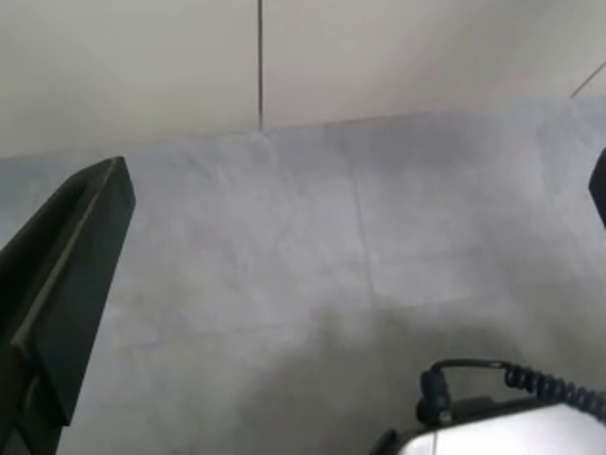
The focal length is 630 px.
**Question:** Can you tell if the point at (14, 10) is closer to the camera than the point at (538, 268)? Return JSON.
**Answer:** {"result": true}

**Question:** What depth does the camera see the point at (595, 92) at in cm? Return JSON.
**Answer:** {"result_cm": 76.1}

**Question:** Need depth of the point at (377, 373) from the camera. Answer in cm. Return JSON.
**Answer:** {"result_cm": 75.9}

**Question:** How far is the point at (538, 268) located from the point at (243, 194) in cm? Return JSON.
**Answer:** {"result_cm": 39.2}

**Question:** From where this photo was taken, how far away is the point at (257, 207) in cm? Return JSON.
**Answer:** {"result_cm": 80.5}

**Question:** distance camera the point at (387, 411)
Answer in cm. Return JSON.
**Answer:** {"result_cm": 74.7}

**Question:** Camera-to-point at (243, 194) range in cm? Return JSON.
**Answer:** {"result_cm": 80.8}

